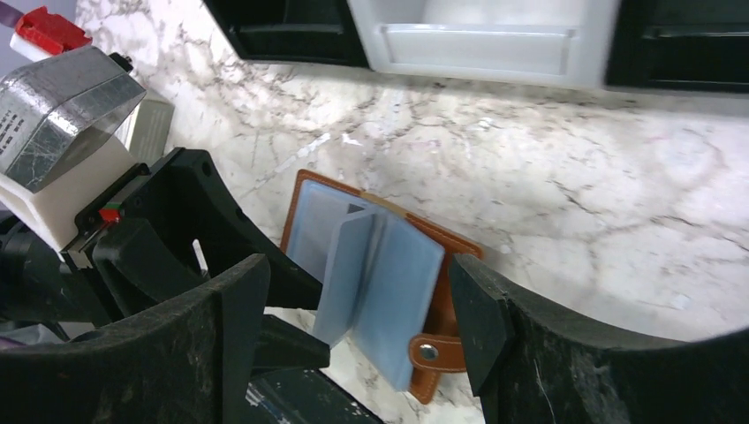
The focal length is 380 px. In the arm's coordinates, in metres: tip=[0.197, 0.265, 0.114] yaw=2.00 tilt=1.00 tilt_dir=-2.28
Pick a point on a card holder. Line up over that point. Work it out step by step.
Card holder: pixel (367, 247)
Where the gripper would land: (436, 246)
Error right in the image: about -0.051 m
Error up in the image: about -0.003 m
Image right, in the arm's axes = (cos(yaw), sin(yaw)) = (cos(2.00), sin(2.00)) = (-0.416, 0.909)
Image up, in the arm's axes = (-sin(yaw), cos(yaw)) = (-0.909, -0.416)
Move = error right * image right + error up * image up = -0.051 * (-0.416, 0.909) + (-0.003) * (-0.909, -0.416) = (0.024, -0.045) m
New position = tip + move = (0.197, 0.265) + (0.024, -0.045) = (0.221, 0.220) m
Distance to move = sqrt(0.024^2 + (-0.045)^2) = 0.051 m
Already lined up (within 0.02 m)? 0.051 >= 0.02, so no
